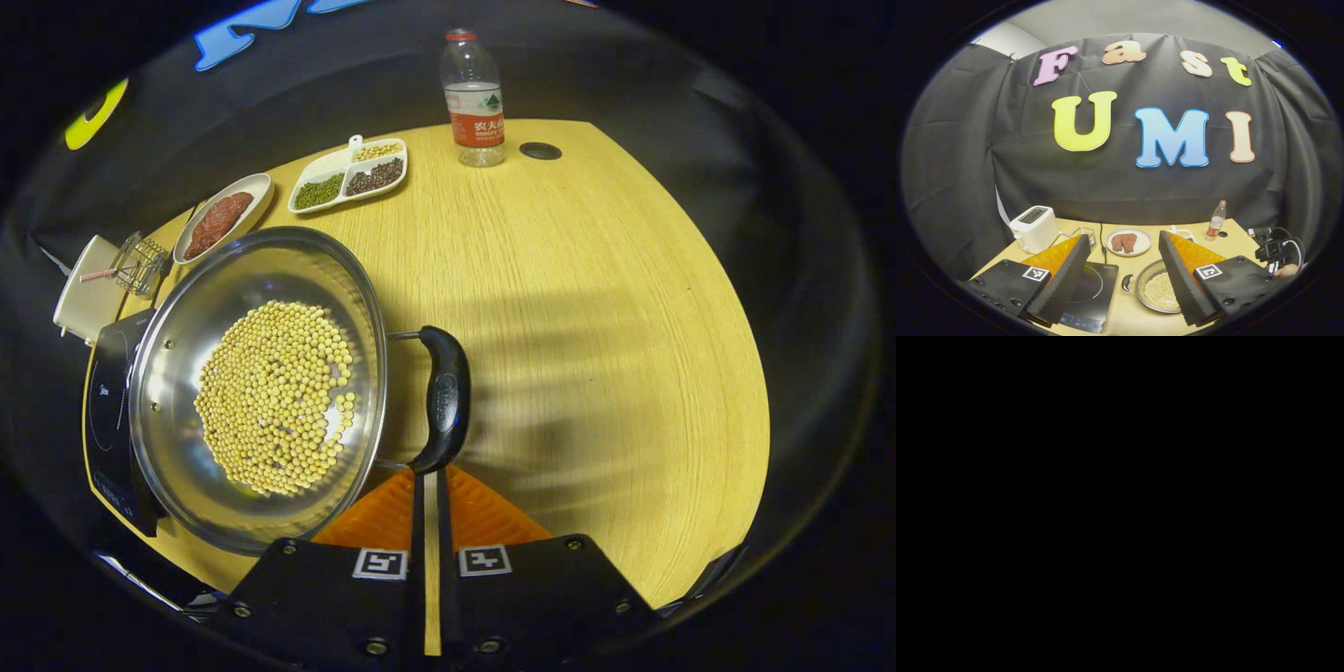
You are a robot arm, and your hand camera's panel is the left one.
**Question:** The steel pot at pixel (172, 409) is how far from the camera? I need it in cm. Use a full sentence.
**Answer:** Relative to the camera, the steel pot at pixel (172, 409) sits at a depth of 20 cm.

**Question:** depth of the spot at pixel (313, 427) relative to the spot at pixel (446, 339), how much more
I need it in cm. Use a full sentence.
**Answer:** Compared with the spot at pixel (446, 339), the spot at pixel (313, 427) is farther from the lens by 5 cm.

**Question:** Looking at this photo, is the spot at pixel (236, 228) farther from the camera than the spot at pixel (194, 294)? Yes or no?
**Answer:** Yes

**Question:** So how far away from us is the spot at pixel (282, 470) in this picture? I need it in cm. Use a full sentence.
**Answer:** From where the picture was taken, the spot at pixel (282, 470) is about 18 cm away.

**Question:** Camera distance of the spot at pixel (209, 356)? I need it in cm. Use a full sentence.
**Answer:** The range from the camera to the spot at pixel (209, 356) is 23 cm.

**Question:** How far away from the viewer does the spot at pixel (601, 262) sit? I need it in cm. Use a full sentence.
**Answer:** The camera is separated from the spot at pixel (601, 262) by 23 cm.

**Question:** what's the real distance the steel pot at pixel (172, 409) to the spot at pixel (194, 294)
I need it in cm. Use a full sentence.
**Answer:** The real-world distance between the steel pot at pixel (172, 409) and the spot at pixel (194, 294) is approximately 14 cm.

